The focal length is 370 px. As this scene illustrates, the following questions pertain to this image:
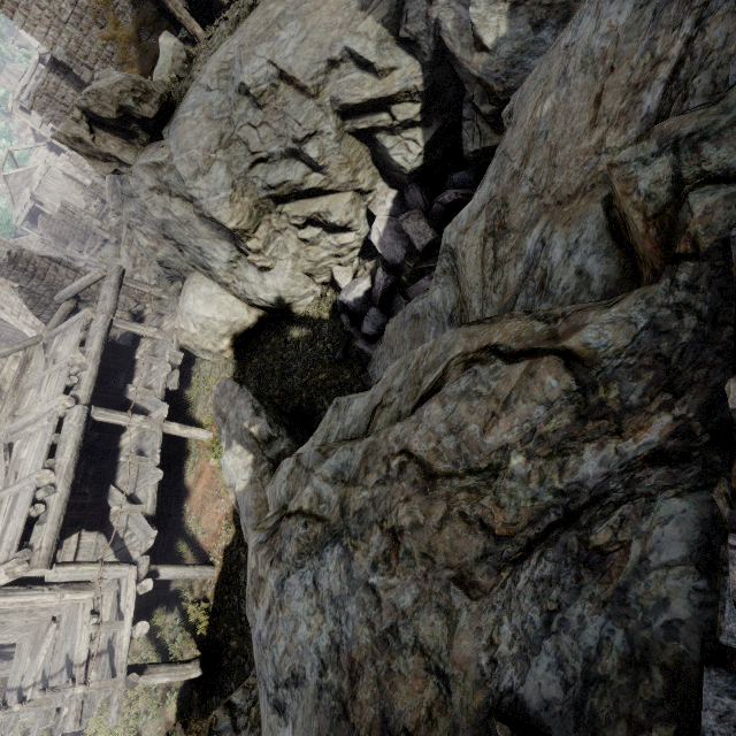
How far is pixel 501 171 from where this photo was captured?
3.85 metres

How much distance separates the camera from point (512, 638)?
1531 mm

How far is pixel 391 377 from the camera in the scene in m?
2.84

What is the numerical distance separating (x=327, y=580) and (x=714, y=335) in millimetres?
2280

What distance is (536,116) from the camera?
11.7 feet

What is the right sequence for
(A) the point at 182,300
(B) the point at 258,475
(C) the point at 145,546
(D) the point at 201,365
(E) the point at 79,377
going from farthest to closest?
(D) the point at 201,365 > (A) the point at 182,300 > (E) the point at 79,377 > (C) the point at 145,546 > (B) the point at 258,475

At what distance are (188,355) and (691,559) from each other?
18533 millimetres

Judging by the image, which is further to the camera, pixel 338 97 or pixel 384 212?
pixel 384 212

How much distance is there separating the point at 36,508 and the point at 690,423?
12956 millimetres

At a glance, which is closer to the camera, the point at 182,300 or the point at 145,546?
the point at 145,546

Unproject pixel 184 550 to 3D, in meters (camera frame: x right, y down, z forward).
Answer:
(-6.37, 6.33, 12.77)

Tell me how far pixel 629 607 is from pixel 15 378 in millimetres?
17041

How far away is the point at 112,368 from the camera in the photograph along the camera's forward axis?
1529 cm

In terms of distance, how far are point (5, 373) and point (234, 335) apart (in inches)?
290

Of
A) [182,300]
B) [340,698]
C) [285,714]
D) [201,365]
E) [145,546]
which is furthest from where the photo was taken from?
[201,365]

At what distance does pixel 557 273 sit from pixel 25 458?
45.3 ft

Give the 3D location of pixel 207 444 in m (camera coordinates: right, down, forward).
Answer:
(-6.09, 2.90, 13.96)

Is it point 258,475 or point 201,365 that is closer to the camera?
point 258,475

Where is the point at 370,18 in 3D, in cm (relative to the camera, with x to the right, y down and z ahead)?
(6, -746, 786)

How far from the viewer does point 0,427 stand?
11539 mm

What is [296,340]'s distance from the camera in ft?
41.0

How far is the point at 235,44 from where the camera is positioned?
9.68 meters

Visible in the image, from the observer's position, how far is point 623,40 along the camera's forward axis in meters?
2.83
